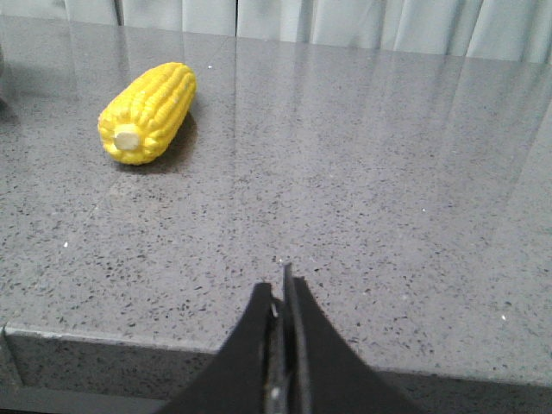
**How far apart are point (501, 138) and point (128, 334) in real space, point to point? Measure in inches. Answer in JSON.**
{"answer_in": 15.1}

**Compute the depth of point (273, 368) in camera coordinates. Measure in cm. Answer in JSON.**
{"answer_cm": 7.7}

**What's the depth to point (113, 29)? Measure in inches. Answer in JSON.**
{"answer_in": 27.2}

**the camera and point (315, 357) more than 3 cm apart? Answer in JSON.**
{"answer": true}

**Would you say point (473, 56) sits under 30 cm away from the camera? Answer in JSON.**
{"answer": false}

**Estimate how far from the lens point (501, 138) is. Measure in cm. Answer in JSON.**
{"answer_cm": 41.6}

